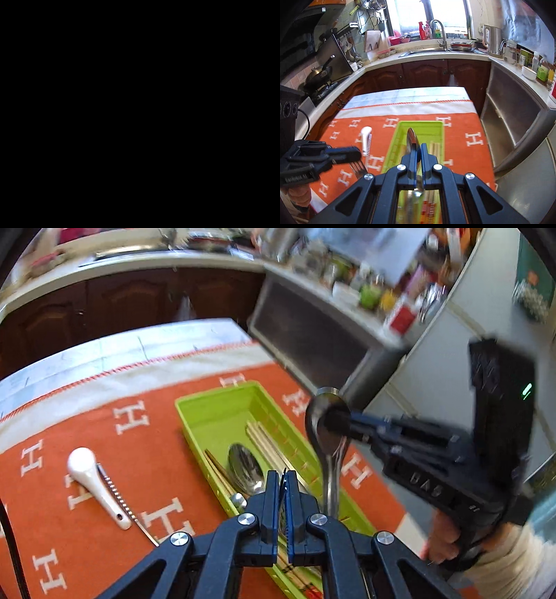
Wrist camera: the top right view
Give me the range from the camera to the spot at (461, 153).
Approx. 0.236 metres
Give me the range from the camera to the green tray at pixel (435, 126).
Approx. 0.271 metres
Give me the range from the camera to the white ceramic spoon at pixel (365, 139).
Approx. 0.296 metres
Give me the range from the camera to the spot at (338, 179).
Approx. 0.207 metres
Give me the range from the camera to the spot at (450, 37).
Approx. 0.975 metres
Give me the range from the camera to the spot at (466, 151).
Approx. 0.236 metres
